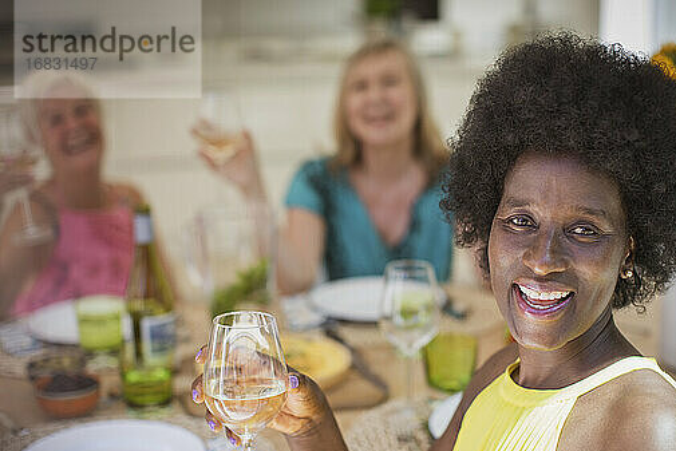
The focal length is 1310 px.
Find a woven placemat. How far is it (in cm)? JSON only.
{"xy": [390, 439], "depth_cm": 184.2}
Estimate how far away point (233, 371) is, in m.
1.50
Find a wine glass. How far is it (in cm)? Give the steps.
Position in the image: (410, 311)
Endpoints: (408, 260), (410, 400)
Size in pixels = sqrt((410 - 408)^2 + (400 - 260)^2) = 140 px
Real size ≈ 20.7 cm
Depth = focal length * real size / size in pixels = 1310 * 20.7 / 140 = 193.7 cm
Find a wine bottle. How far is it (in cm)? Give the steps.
Position in the image: (147, 324)
Endpoints: (145, 206), (150, 404)
Size in pixels = sqrt((150 - 145)^2 + (404 - 206)^2) = 198 px
Real size ≈ 30.5 cm
Depth = focal length * real size / size in pixels = 1310 * 30.5 / 198 = 201.8 cm
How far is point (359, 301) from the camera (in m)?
2.44
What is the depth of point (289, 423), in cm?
157.0
